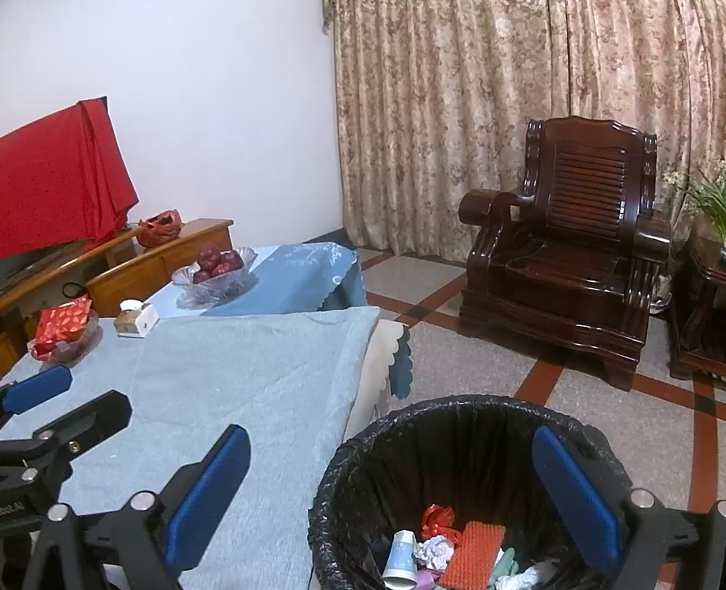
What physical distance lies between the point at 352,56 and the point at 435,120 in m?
0.94

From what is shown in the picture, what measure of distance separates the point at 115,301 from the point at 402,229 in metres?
1.98

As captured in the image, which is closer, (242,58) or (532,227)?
(532,227)

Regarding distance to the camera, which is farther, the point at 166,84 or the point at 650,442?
the point at 166,84

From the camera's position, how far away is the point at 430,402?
43.9cm

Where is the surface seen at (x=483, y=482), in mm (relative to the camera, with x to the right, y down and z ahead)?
(174, 273, 441)

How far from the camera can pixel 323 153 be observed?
264.6 cm

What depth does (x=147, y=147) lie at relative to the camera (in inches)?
64.10

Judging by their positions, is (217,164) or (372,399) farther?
(217,164)

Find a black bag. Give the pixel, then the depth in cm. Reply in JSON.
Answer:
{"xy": [466, 417], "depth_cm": 42.8}

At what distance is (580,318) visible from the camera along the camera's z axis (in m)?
1.12

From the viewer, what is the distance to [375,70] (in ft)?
7.31

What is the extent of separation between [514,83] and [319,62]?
155.1 cm

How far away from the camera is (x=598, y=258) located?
4.356 ft

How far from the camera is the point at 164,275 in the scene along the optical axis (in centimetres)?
152.0

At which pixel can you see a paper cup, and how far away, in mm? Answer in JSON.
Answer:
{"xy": [400, 559], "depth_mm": 378}

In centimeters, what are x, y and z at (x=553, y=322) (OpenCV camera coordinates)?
(71.9, 9.5, 119.4)

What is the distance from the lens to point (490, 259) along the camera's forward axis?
1.34 metres

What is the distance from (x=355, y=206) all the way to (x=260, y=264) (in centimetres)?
179.6
